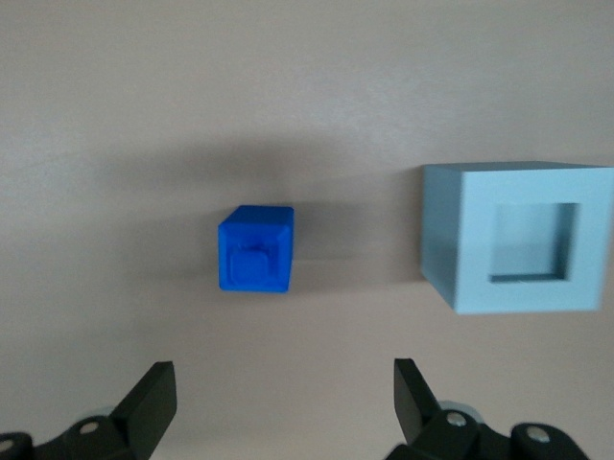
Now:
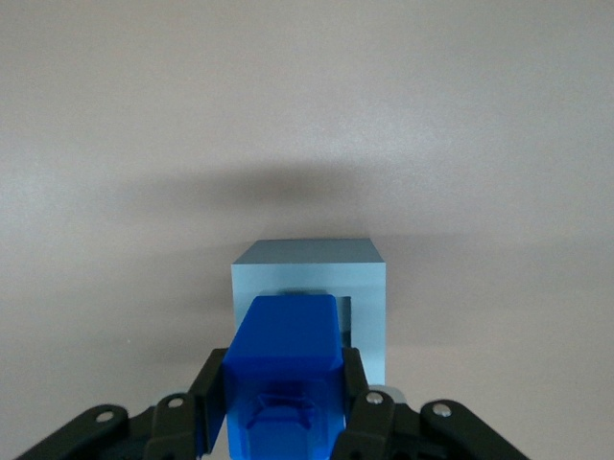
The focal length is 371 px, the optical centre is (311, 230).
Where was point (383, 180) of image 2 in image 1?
[561, 102]
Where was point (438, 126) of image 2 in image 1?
out of view
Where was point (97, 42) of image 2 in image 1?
out of view
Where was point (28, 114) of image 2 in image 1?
[188, 31]
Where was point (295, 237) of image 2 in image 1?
[467, 162]
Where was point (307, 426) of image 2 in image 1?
moved
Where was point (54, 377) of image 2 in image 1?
[208, 314]
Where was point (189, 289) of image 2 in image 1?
[355, 219]
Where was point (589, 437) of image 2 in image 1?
out of view
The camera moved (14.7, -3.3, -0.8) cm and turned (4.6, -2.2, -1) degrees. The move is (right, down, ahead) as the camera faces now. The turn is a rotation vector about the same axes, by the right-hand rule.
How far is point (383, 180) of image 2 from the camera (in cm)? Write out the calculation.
In image 1: (561, 102)
Lens distortion: small
Without the rotation = (561, 102) rotated by (-4.6, 2.2, 1) degrees = (578, 136)
Parallax in x = 578 - 383 = 195 px
Pixels from centre = 578 - 311 = 267 px
Depth = (focal length * move right - pixels from centre * move ahead) / parallax = (371 * 14.7 - 267 * (-0.8)) / 195 = (5453.7 - (-213.6)) / 195 = 5667.3 / 195 = 29.1 cm
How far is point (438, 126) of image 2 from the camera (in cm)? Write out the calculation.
In image 1: out of view, so can't triangulate
Depth ≈ 27.8 cm
